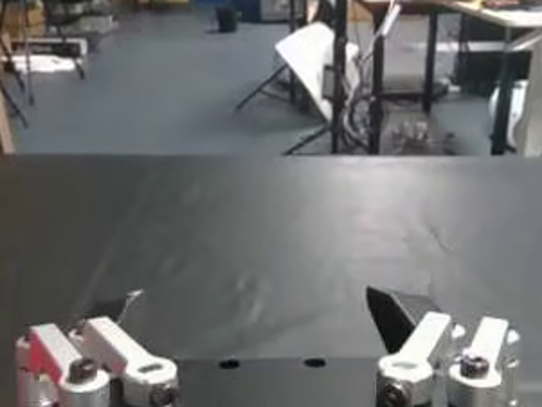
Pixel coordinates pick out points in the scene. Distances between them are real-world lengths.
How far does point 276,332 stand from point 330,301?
48 millimetres

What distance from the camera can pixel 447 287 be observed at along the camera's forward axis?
16.83 inches

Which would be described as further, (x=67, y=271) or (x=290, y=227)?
(x=290, y=227)

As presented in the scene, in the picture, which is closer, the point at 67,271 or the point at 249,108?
the point at 67,271

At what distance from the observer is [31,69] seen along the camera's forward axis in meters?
4.30

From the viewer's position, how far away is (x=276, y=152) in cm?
285.2

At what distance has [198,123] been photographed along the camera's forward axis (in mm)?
3250

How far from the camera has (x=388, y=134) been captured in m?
2.86

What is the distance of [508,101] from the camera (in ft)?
7.30

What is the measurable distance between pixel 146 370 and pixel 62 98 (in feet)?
12.75

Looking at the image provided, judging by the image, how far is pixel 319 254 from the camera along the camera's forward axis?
1.533 ft

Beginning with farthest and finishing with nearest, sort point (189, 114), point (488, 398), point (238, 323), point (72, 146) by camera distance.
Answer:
point (189, 114)
point (72, 146)
point (238, 323)
point (488, 398)

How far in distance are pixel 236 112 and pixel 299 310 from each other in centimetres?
306.2

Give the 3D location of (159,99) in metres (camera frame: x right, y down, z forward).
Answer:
(-0.705, -0.650, 3.658)

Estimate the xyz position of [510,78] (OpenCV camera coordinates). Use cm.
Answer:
(85.5, -45.1, 215.9)

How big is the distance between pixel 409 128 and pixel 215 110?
1149 mm

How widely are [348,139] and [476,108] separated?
1.17 m

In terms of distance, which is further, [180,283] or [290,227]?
[290,227]

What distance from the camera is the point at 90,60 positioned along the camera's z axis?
4666 millimetres

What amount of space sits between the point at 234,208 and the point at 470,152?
2436 mm

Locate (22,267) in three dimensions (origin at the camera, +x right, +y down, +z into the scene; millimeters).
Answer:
(-193, 50, 452)

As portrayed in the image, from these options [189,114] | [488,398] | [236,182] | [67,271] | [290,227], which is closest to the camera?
[488,398]

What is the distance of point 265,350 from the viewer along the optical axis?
37.0 centimetres
